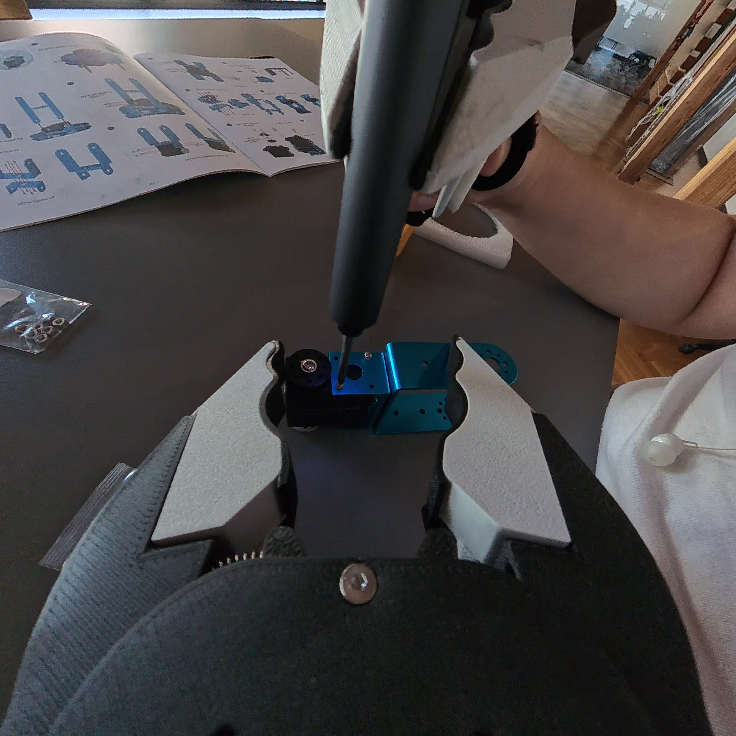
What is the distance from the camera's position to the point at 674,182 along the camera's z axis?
13.991 ft

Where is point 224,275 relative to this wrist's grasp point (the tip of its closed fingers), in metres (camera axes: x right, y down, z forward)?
(-0.102, -0.052, 0.068)

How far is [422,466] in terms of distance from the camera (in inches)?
6.85

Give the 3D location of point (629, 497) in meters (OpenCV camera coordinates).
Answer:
(0.132, 0.066, 0.156)

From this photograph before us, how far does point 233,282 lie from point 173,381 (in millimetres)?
85

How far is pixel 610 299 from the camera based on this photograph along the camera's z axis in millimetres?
273

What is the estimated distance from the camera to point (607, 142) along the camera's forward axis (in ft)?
14.769

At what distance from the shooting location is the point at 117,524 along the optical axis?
6.3 cm

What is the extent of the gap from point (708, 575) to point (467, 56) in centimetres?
19.4

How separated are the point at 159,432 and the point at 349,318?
0.124 meters

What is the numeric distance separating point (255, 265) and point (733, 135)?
280.96 inches

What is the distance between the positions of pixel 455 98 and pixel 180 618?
10.6 centimetres

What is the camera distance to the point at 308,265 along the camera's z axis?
0.801 feet

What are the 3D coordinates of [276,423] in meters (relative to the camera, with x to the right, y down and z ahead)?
(-0.032, 0.019, 0.108)

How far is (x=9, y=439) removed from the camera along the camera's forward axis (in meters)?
0.139

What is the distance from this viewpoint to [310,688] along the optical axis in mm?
40

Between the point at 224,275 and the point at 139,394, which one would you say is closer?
the point at 139,394

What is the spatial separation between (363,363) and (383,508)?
0.076m

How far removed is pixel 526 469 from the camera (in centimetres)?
7.3

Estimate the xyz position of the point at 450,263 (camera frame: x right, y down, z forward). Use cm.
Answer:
(7.7, -9.7, 28.7)

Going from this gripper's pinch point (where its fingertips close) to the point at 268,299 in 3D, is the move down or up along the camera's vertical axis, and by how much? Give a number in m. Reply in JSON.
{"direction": "up", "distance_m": 0.034}

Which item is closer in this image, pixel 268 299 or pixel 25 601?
pixel 25 601

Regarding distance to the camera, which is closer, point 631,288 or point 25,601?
point 25,601

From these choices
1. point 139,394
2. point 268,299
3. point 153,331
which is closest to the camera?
point 139,394

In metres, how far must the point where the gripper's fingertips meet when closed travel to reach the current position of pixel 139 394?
0.123

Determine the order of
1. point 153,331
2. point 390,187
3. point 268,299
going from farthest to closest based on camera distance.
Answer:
point 268,299
point 153,331
point 390,187

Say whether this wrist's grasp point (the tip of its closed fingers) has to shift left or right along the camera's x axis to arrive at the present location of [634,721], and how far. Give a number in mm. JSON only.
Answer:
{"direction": "right", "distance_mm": 33}
